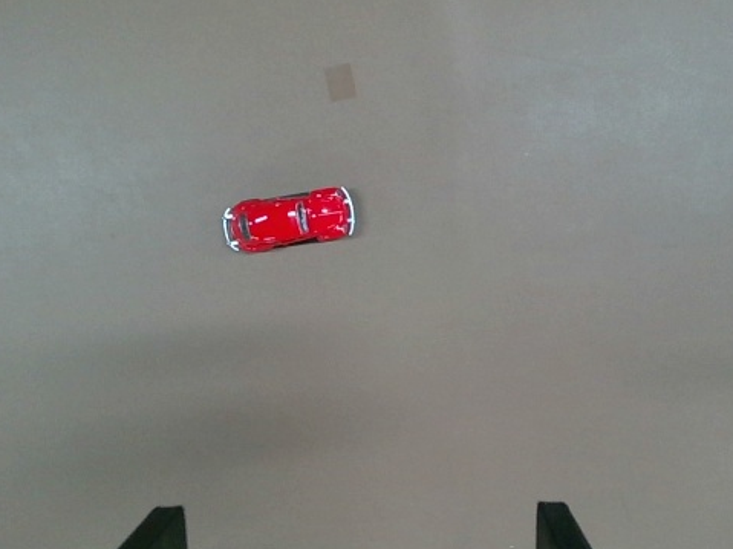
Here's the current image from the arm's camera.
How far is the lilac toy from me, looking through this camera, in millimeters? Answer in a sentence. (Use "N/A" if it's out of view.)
N/A
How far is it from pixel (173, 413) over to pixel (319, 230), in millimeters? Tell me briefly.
Estimated: 232 mm.
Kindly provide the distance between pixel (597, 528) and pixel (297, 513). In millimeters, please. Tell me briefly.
Estimated: 298 mm.
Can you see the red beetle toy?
Yep.
